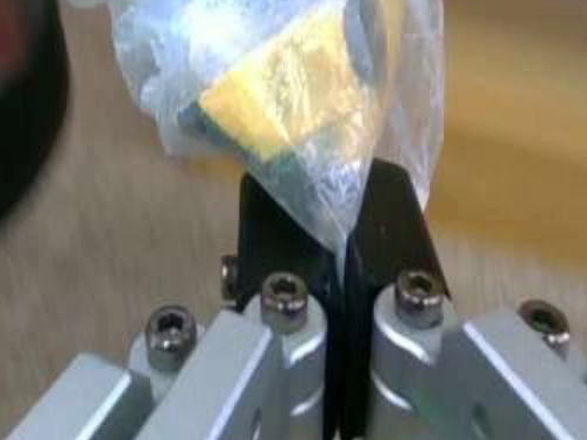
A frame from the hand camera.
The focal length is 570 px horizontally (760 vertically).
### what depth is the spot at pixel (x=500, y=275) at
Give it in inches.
About 18.9 in.

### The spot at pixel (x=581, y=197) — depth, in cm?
45.7 cm.

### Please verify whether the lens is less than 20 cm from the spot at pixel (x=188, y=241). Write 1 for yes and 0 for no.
0

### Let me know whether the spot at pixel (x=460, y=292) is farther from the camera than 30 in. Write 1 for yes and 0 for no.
0

